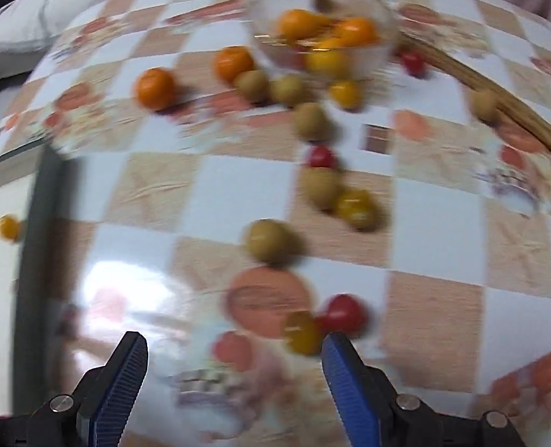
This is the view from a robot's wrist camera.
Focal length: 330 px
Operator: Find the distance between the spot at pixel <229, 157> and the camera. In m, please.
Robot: 0.226
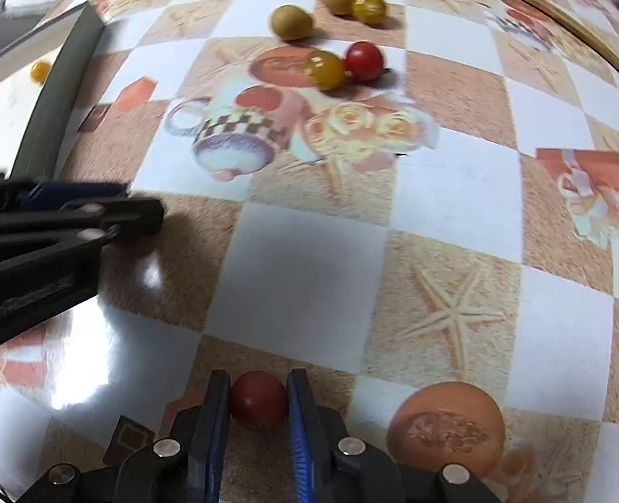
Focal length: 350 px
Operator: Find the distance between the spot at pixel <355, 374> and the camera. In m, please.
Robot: 0.127
